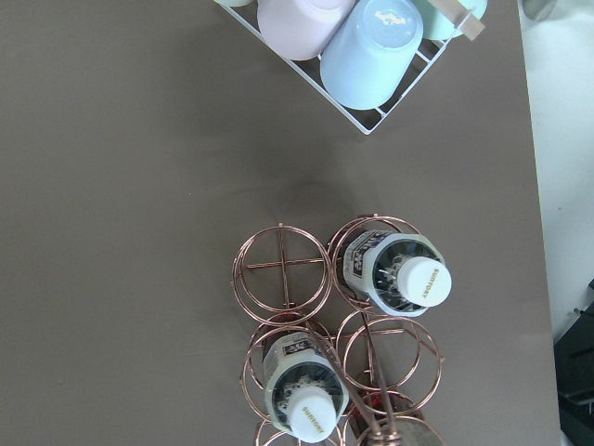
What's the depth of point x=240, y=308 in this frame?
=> 48.2 centimetres
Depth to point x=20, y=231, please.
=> 47.4 centimetres
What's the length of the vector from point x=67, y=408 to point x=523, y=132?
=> 59.5 centimetres
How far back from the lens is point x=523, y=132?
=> 47.9 centimetres
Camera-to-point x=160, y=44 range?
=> 47.0 centimetres
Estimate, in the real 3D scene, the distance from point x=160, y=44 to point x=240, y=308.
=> 30.2 centimetres
